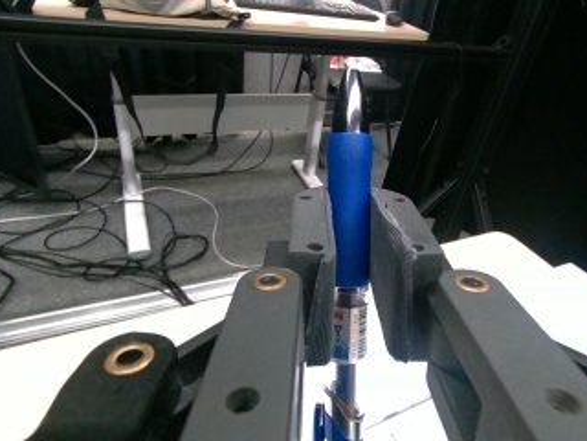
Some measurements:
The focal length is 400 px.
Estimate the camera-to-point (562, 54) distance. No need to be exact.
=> 968 millimeters.
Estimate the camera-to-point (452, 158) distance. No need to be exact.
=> 1291 millimeters.
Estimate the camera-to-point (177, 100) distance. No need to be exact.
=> 1454 millimeters.
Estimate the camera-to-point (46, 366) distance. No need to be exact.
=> 328 millimeters.
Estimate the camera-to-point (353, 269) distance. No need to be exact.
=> 108 millimeters.
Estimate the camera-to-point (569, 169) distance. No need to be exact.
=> 996 millimeters.
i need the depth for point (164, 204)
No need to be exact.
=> 1594 millimeters.
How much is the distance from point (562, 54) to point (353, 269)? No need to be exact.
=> 1179 millimeters.
